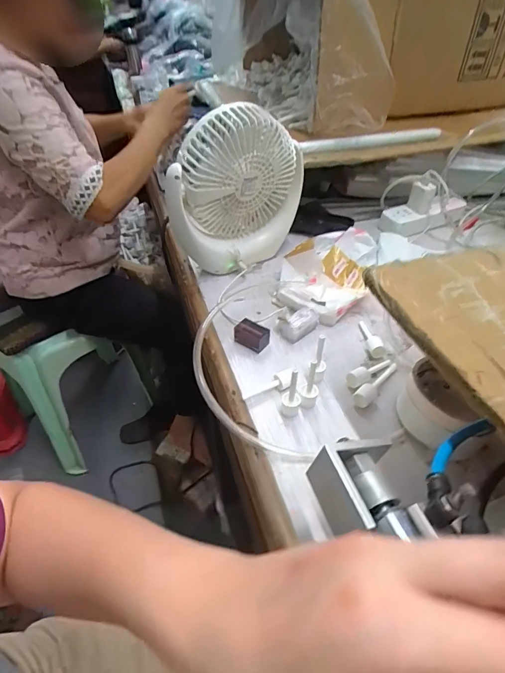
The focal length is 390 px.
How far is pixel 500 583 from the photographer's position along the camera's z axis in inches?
4.60

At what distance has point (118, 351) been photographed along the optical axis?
4.843 ft

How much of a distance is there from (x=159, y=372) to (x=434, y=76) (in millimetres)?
1059

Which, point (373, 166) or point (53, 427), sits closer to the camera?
point (373, 166)

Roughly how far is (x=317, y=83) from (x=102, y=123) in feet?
1.822

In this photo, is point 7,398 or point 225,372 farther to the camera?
point 7,398

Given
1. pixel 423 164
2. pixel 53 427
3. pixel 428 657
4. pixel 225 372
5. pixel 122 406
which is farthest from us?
pixel 122 406

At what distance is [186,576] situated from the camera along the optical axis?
0.173 meters

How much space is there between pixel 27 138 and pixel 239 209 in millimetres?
365

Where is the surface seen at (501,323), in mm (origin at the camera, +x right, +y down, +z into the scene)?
(189, -10, 298)

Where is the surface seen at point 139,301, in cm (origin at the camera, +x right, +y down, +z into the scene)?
(-26.5, -8.2, 92.1)

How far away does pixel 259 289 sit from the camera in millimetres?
552

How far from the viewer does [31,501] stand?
0.270m

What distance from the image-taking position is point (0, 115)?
23.98 inches

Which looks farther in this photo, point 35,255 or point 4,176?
point 35,255

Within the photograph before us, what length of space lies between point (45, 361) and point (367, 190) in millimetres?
806

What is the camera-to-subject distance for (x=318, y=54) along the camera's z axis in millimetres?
608

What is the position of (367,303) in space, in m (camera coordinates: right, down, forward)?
(0.157, -0.045, 0.539)

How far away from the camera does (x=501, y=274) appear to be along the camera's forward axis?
34.3 centimetres

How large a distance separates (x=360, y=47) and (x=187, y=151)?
14.11 inches

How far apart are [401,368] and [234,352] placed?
19.8cm

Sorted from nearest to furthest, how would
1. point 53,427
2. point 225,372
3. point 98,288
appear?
point 225,372 < point 98,288 < point 53,427

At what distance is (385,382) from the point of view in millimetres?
440
